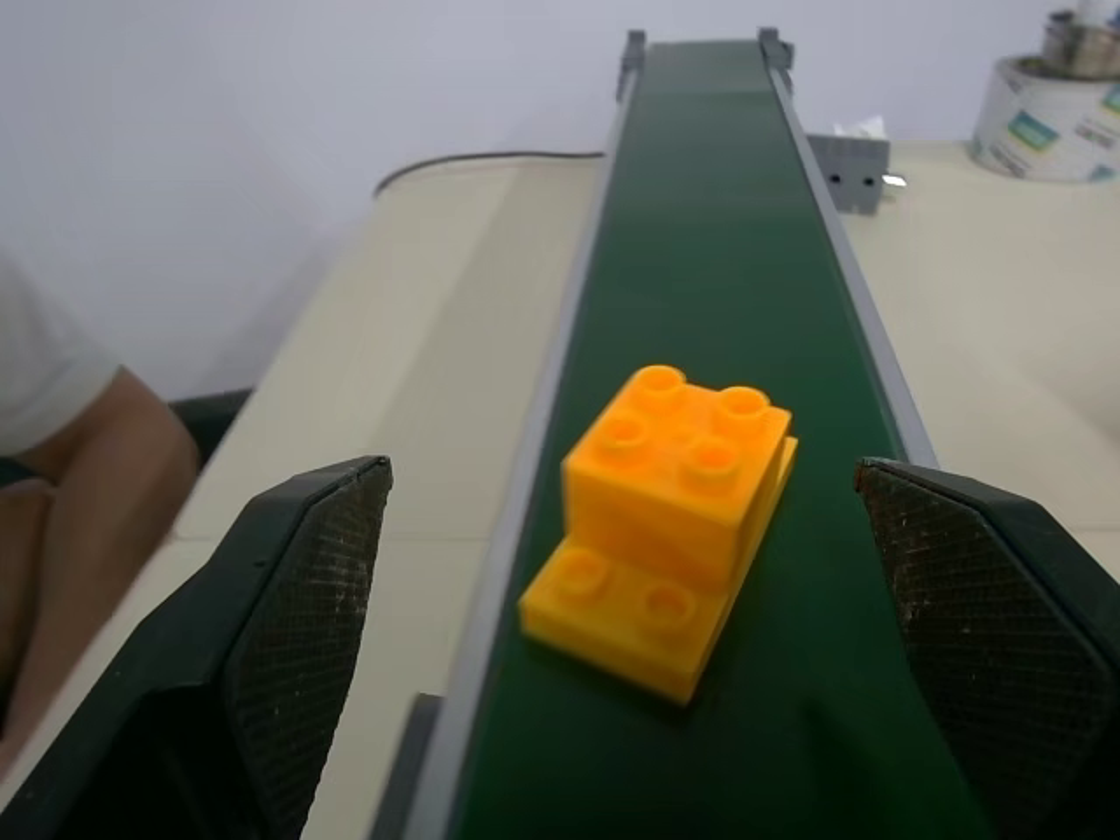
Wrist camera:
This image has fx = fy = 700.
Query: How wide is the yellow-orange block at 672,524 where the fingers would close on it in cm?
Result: 3.1 centimeters.
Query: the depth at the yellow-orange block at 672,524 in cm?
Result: 11.0 centimeters.
